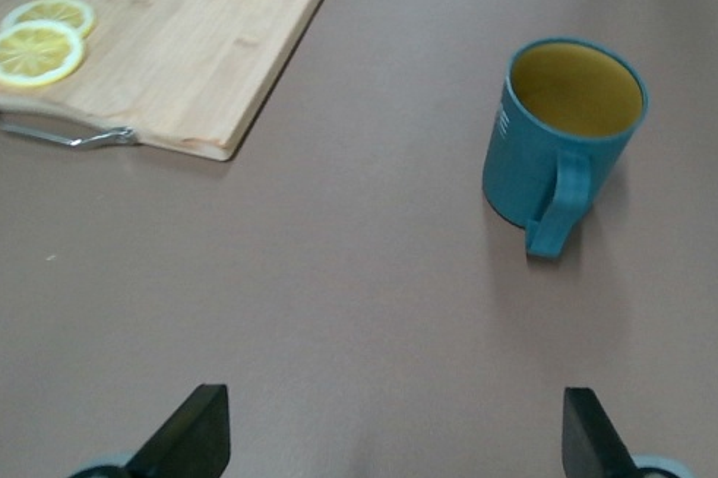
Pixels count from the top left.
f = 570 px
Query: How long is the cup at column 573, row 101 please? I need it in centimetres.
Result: Approx. 12.1 cm.
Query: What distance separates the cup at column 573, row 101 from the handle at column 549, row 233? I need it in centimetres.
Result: Approx. 9.3 cm.
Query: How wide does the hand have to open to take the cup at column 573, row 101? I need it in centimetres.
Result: Approx. 7.0 cm.
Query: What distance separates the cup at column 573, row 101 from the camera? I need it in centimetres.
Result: Approx. 36.2 cm.
